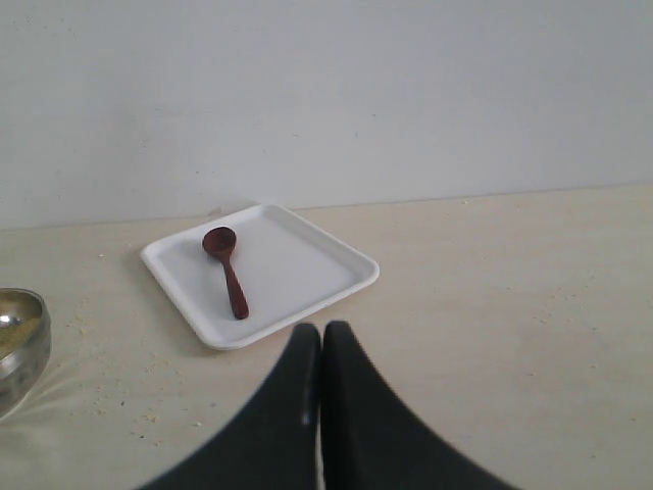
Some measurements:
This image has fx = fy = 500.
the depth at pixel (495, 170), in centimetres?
around 66.7 cm
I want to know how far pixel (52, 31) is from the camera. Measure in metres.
around 0.602 m
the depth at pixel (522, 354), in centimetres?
around 40.8 cm
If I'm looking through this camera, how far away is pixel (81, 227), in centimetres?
around 72.0 cm
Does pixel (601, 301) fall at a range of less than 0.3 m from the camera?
no
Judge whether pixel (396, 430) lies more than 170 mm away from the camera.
no
